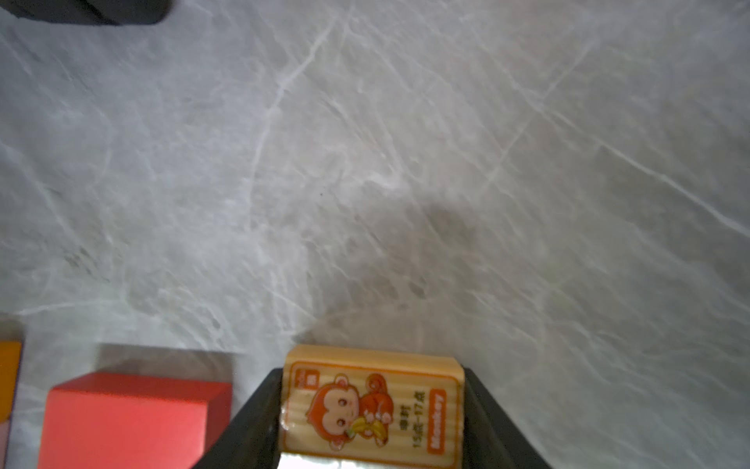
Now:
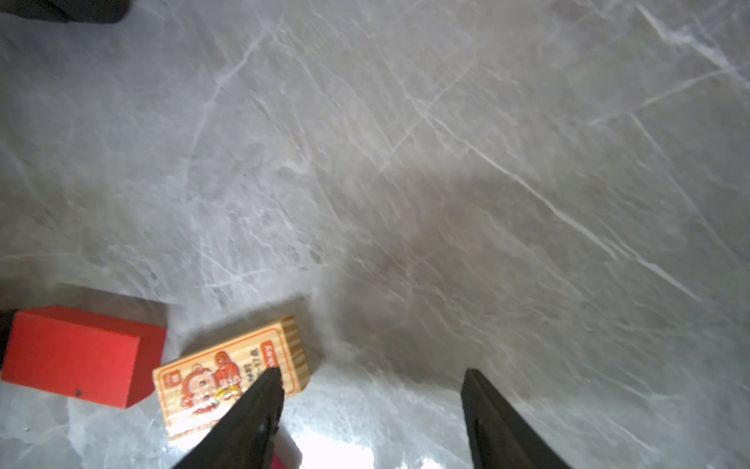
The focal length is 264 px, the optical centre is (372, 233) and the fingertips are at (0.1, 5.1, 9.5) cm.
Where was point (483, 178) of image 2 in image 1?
[622, 181]
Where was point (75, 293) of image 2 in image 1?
[120, 351]
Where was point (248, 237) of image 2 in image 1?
[330, 270]
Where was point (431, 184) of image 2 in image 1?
[556, 192]
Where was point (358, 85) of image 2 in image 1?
[452, 77]
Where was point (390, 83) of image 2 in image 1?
[492, 72]
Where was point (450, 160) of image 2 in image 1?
[577, 161]
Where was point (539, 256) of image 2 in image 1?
[706, 276]
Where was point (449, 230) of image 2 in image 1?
[585, 248]
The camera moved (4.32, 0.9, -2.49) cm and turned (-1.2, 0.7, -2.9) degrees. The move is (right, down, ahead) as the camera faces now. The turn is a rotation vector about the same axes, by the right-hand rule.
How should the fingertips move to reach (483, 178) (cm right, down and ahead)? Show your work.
In image 1: (622, 181)
Lens distortion: small
Corrected for the turn = (622, 181) rotated by (1.2, -0.7, 2.9) degrees = (619, 188)
Parallax in x = 619 − 483 = 136 px
Pixels from centre = 619 − 372 = 247 px
Depth = (focal length × move right − pixels from centre × move ahead) ÷ parallax = (264 × 4.32 − 247 × (-2.49)) ÷ 136 = (1140.48 − (-615.03)) ÷ 136 = 1755.51 ÷ 136 = 12.9 cm
Right of the camera ≈ 5.5 cm
Down from the camera ≈ -2.5 cm
Offset = (right, down, depth) − fingertips = (5.5, -2.5, 12.9) − (0.1, 5.1, 9.5) = (5.4, -7.6, 3.4) cm
Is that point where the fingertips would close? no
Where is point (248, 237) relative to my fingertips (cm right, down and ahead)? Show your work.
In image 1: (330, 270)
Lens distortion: small
Corrected for the turn = (330, 270) rotated by (1.2, -0.7, 2.9) degrees = (325, 262)
Parallax in x = 325 − 248 = 77 px
Pixels from centre = 325 − 372 = -47 px
Depth = (focal length × move right − pixels from centre × move ahead) ÷ parallax = (264 × 4.32 − (-47) × (-2.49)) ÷ 77 = (1140.48 − 117.03) ÷ 77 = 1023.45 ÷ 77 = 13.3 cm
Right of the camera = (x − centre x) × depth ÷ focal length = (248 − 372) × 13.3 ÷ 264 = -6.2 cm
Down from the camera = (y − centre y) × depth ÷ focal length = (237 − 233) × 13.3 ÷ 264 = 0.2 cm
Offset = (right, down, depth) − fingertips = (-6.2, 0.2, 13.3) − (0.1, 5.1, 9.5) = (-6.3, -4.9, 3.8) cm
Is that point where the fingertips would close? no
